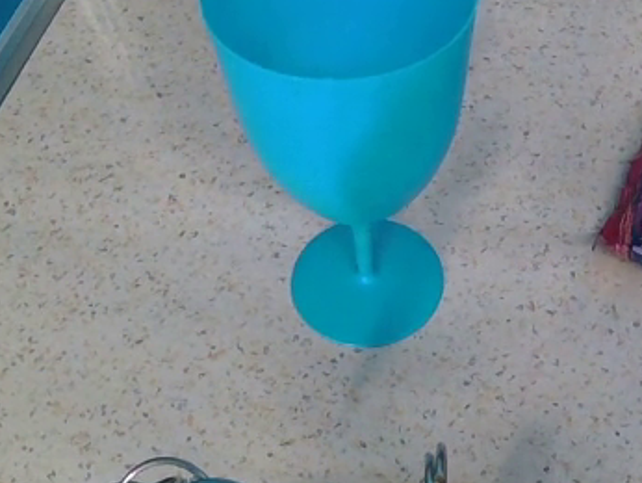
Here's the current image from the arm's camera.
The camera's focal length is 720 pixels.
Could you estimate how far the point at column 128, row 4 is from the camera? Report lengths in millimeters. Roughly is fine. Number only.
510
distance camera the point at column 52, row 117
Report lengths in millimeters. Roughly is fine. Number only.
454
Tell me the distance between the point at column 108, row 333 and the point at column 596, row 277. Report lengths in millimeters. Roughly is fine. Number only.
240
